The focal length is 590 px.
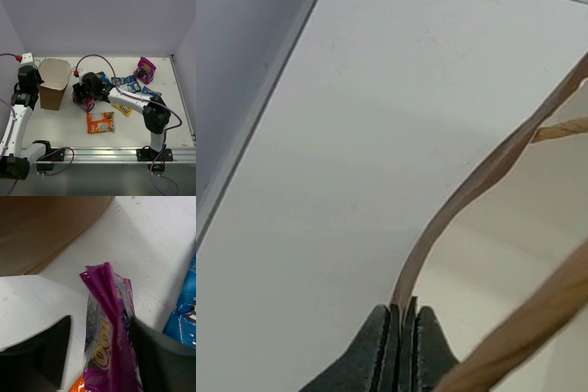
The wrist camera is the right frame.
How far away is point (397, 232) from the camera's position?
46.0 centimetres

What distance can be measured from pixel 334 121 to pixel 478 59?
0.455ft

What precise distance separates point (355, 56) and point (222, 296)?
0.786 ft

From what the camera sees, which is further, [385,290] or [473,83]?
[473,83]

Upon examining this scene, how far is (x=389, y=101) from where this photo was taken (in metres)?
0.513

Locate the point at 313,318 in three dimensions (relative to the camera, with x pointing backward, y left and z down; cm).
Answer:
(-43.6, 5.9, 9.2)

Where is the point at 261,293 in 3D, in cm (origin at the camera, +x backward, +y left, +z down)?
(-44.8, 9.9, 7.5)

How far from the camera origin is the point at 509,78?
1.686 feet

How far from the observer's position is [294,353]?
0.425 meters

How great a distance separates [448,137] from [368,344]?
38.6cm

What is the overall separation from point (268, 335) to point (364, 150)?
0.169 metres

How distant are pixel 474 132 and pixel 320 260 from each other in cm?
16.7

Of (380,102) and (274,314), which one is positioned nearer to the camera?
(274,314)

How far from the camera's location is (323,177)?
19.15 inches

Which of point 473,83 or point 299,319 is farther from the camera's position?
point 473,83

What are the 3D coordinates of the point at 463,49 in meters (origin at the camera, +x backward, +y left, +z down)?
(-0.530, -0.064, -0.129)

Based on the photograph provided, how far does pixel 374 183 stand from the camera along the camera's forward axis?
480 mm

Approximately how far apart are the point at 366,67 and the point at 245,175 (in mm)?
142

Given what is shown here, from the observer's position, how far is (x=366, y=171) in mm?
486

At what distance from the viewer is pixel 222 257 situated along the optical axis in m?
0.464

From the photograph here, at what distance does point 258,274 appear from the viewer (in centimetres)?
45.5
